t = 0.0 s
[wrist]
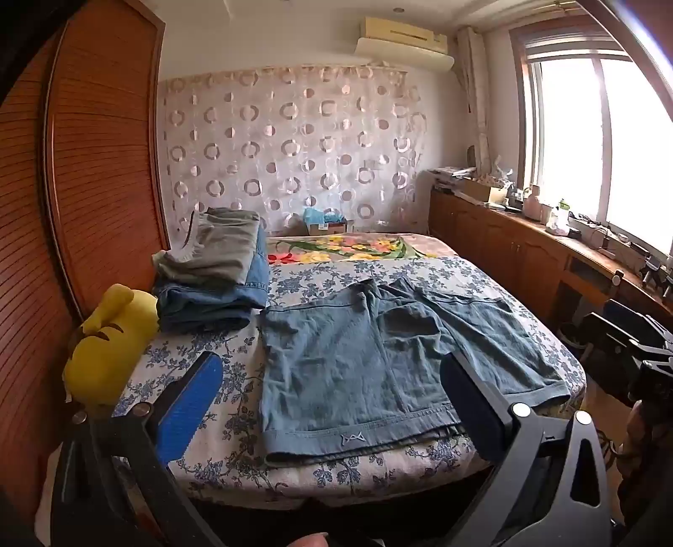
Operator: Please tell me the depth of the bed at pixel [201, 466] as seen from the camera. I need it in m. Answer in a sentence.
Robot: I'd estimate 0.19 m.
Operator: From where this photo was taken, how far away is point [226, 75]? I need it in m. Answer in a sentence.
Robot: The camera is 1.51 m from point [226, 75].
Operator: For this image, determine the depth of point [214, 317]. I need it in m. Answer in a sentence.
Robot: That's 0.35 m.
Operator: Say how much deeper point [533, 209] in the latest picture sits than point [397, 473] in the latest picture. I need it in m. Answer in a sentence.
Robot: My estimate is 1.18 m.
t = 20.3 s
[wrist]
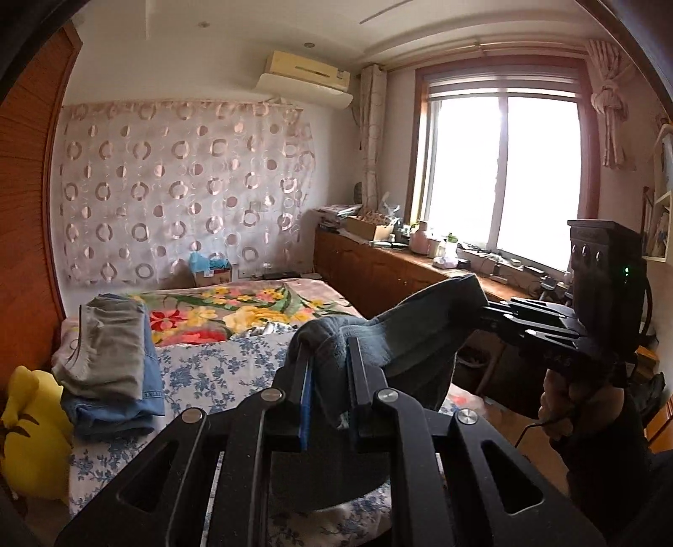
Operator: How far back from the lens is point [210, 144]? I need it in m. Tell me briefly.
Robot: Looks like 1.74 m.
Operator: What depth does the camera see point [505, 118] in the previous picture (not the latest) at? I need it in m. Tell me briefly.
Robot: 1.52 m, roughly.
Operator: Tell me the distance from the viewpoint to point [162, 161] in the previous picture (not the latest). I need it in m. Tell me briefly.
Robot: 1.76 m from the camera.
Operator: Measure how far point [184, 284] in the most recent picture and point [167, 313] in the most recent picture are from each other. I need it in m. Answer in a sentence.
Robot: I get 1.05 m.
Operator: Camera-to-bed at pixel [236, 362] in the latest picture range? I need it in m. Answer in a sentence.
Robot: That's 0.50 m.
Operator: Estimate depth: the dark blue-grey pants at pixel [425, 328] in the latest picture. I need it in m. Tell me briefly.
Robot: About 0.16 m from the camera.
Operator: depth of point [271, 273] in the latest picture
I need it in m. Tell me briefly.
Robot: Maybe 2.41 m.
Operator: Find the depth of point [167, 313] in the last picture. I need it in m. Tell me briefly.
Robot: About 1.10 m from the camera.
